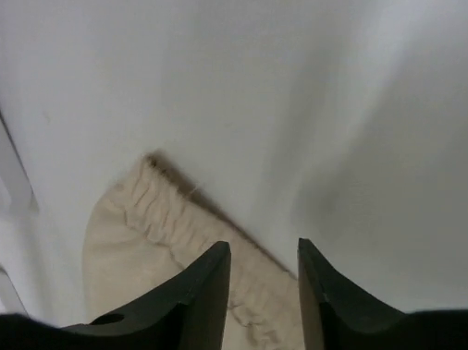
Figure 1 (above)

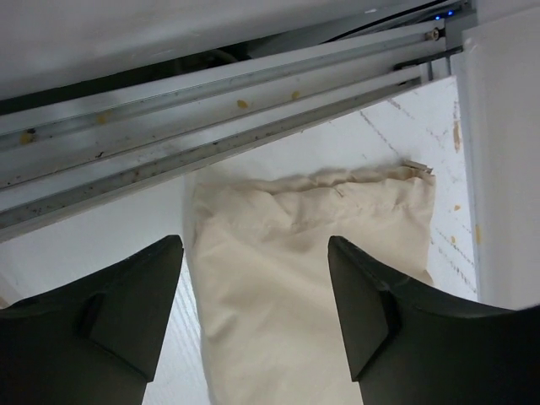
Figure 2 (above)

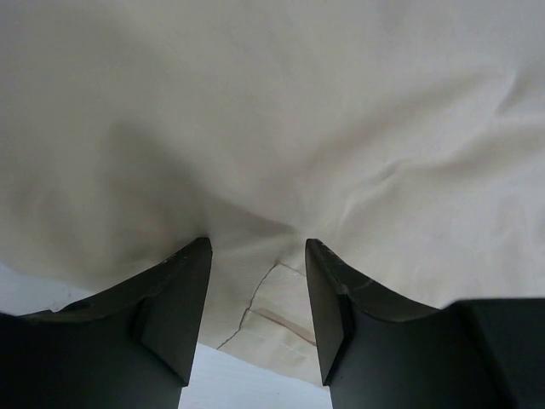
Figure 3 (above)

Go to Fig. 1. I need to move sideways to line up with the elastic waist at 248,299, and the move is 0.014 metres left.
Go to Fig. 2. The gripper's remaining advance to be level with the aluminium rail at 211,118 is 0.128 metres.
